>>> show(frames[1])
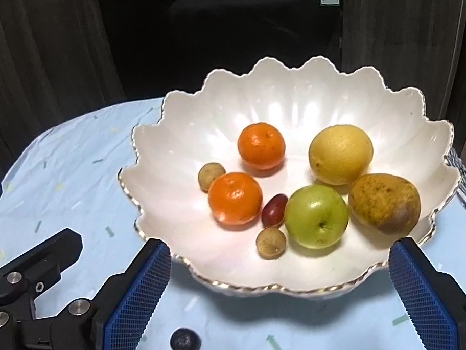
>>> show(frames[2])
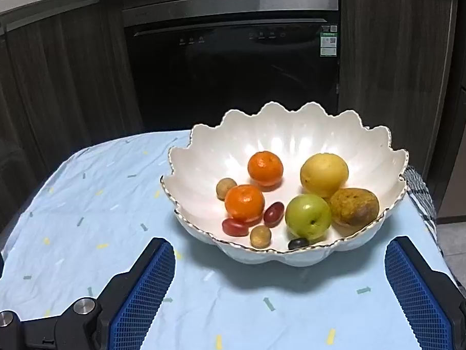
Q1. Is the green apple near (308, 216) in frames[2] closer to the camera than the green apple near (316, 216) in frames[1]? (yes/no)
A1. No

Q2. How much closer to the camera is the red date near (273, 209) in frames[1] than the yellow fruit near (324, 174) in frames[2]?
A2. 10 centimeters

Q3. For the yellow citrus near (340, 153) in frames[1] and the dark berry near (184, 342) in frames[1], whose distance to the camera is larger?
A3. The yellow citrus

